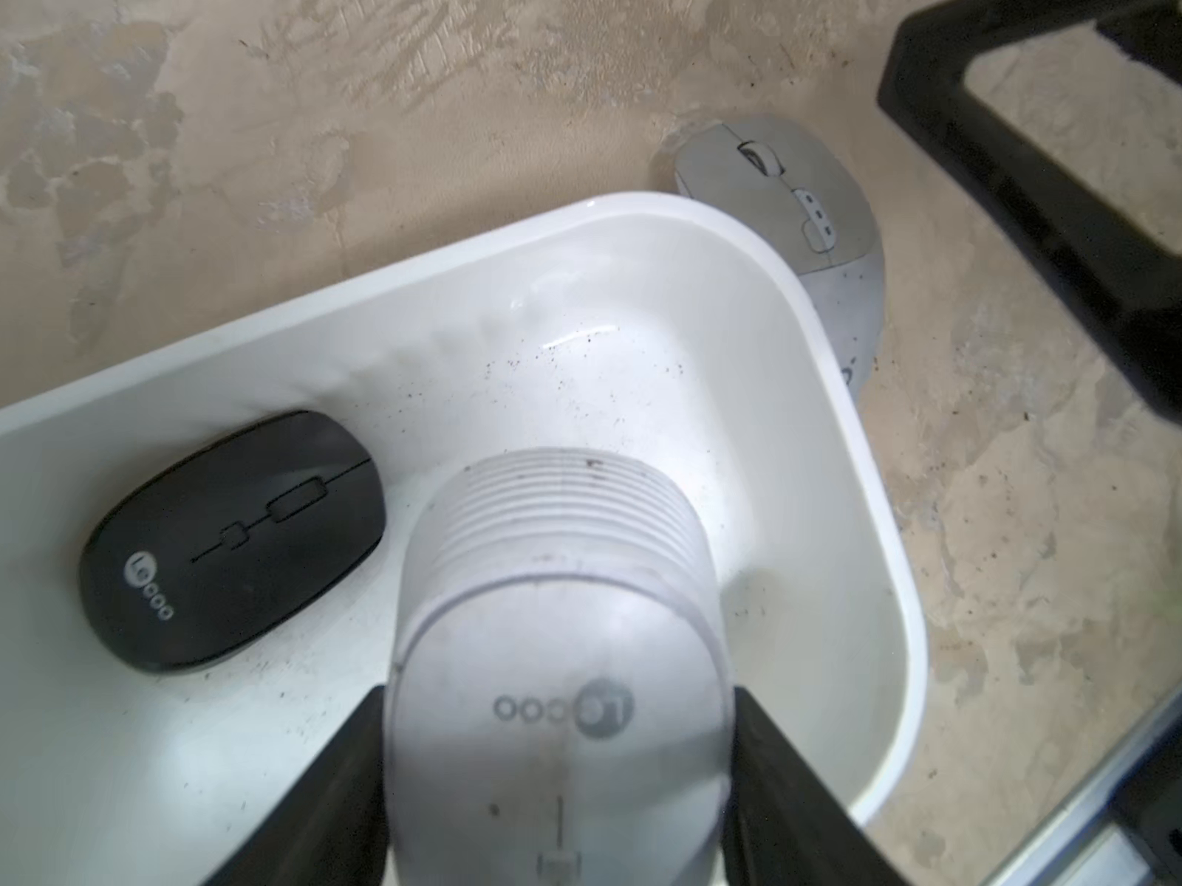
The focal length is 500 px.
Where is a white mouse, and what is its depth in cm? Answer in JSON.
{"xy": [551, 613], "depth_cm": 7.0}
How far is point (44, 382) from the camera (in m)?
0.167
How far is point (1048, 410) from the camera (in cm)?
19.6
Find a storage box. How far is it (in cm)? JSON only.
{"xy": [866, 461], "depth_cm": 12.5}
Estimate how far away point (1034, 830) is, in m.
0.191
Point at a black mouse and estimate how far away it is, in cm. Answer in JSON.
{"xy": [228, 537], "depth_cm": 14.4}
